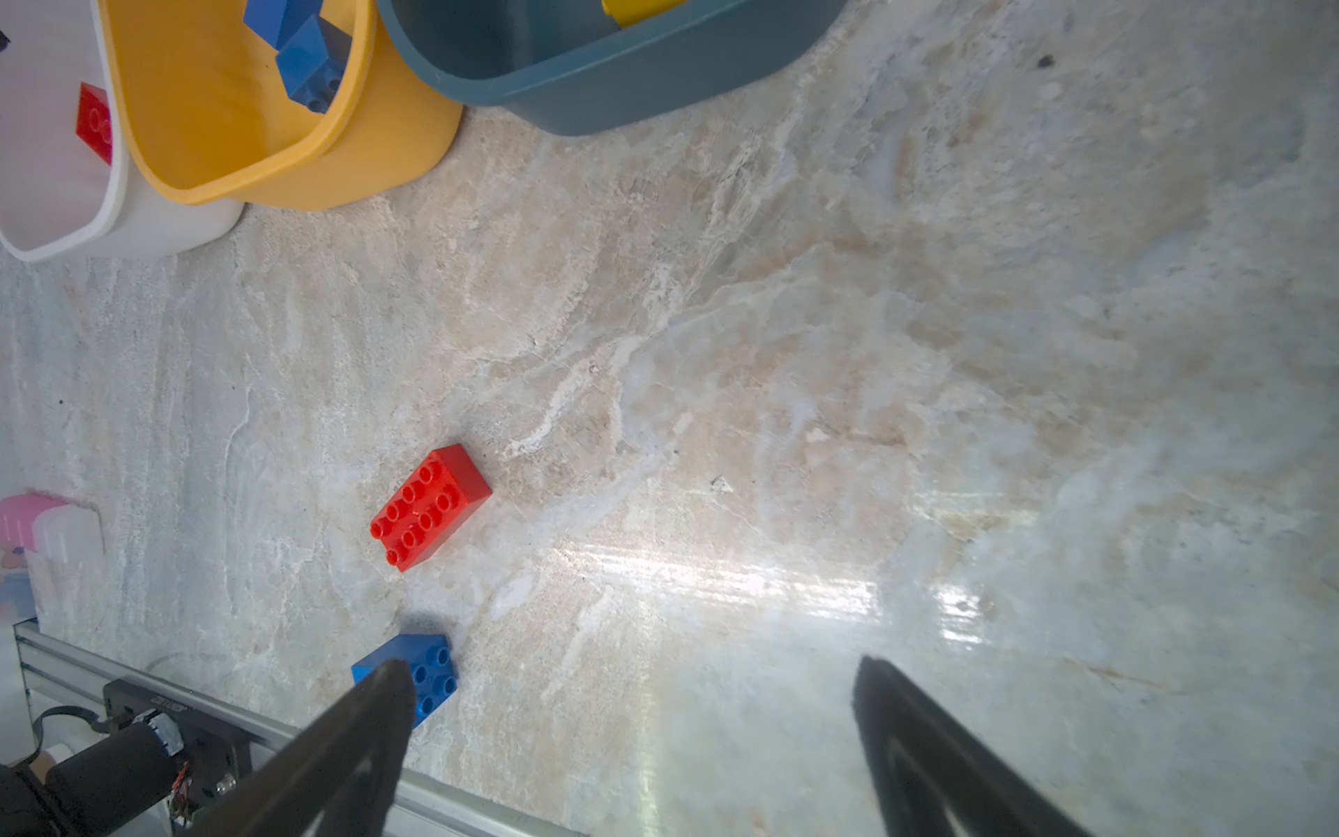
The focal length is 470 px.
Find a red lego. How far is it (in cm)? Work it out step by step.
Pixel: (431, 508)
Edges: (386, 549), (472, 462)
Apparent size = sqrt((472 - 386)^2 + (549 - 462)^2) = 122 px
Physical size: about 6.7 cm
Distance = focal length * physical size / apparent size = 470 * 6.7 / 122 = 25.8 cm
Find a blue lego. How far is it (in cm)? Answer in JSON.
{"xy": [427, 670], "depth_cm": 25.6}
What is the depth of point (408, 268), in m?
0.248
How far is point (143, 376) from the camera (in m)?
0.359
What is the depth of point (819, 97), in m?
0.168
